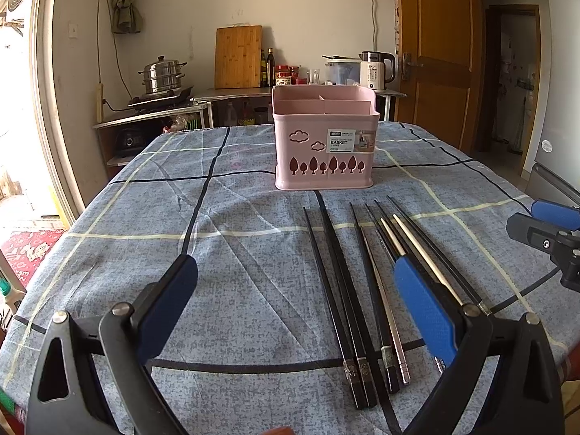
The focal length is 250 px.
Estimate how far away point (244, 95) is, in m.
1.229
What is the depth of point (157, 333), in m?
0.063
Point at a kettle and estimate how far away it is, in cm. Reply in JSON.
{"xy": [371, 69], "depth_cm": 123.2}
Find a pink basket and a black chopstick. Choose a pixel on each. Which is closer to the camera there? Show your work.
Pink basket: at (326, 126), depth: about 32.1 cm
Black chopstick: at (351, 373), depth: about 13.0 cm
Depths: 13.0 < 32.1
Answer: black chopstick
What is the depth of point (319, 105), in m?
0.352
